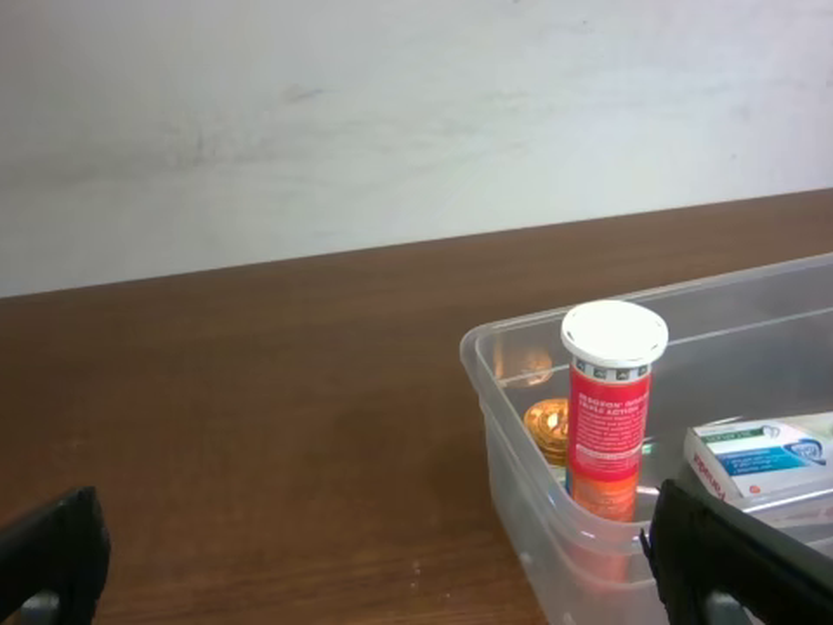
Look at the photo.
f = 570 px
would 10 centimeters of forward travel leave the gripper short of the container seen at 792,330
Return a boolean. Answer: true
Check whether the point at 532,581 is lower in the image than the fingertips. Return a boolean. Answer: true
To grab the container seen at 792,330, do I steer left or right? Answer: right
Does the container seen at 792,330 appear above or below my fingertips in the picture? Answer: above
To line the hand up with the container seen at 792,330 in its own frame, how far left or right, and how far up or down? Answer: 23.6 centimeters right, 7.8 centimeters down
